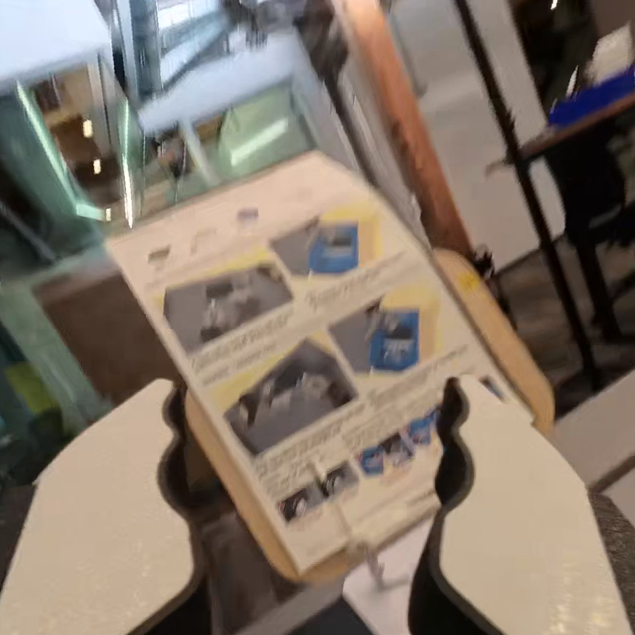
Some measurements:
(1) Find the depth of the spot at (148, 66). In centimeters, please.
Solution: Somewhere near 325.2 cm.
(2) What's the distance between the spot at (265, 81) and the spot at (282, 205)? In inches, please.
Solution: My estimate is 159.8 in.
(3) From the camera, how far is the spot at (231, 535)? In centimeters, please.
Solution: Depth: 250.8 cm.
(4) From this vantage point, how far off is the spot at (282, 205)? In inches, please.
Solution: Roughly 23.5 in from the viewpoint.
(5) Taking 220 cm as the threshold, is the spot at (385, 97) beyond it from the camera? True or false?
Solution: True
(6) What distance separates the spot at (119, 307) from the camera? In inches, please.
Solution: Roughly 117.8 in.
